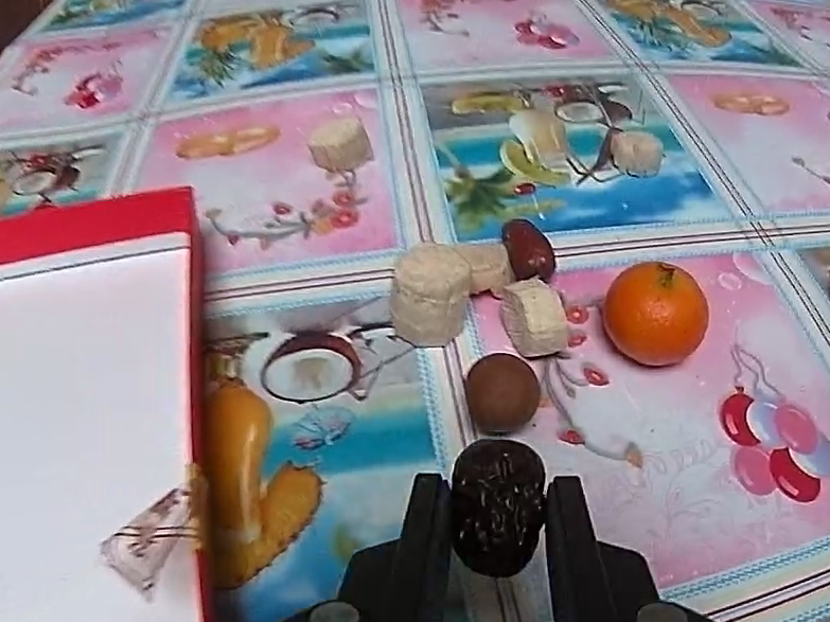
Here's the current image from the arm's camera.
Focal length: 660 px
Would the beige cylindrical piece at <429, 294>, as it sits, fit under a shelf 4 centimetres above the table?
Yes
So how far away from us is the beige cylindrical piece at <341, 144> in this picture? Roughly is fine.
27 centimetres
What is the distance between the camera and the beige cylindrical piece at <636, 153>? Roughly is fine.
28 centimetres
